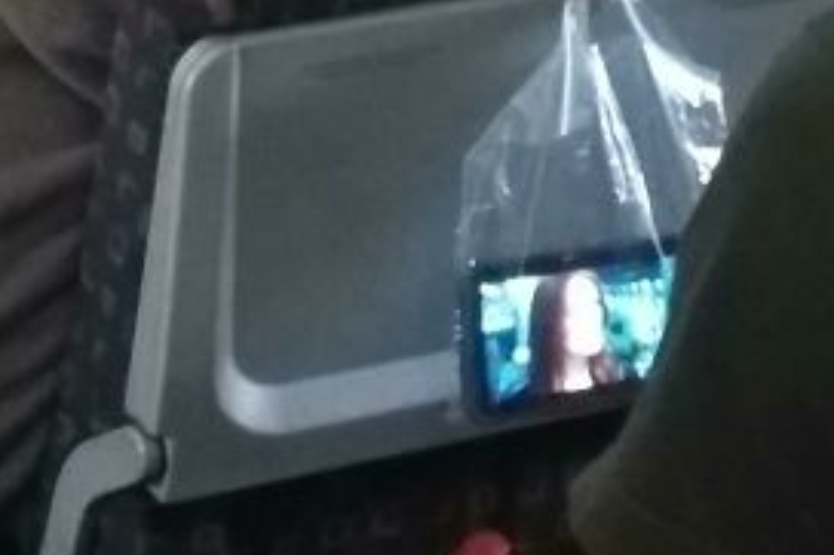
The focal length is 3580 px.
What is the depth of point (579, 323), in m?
2.338
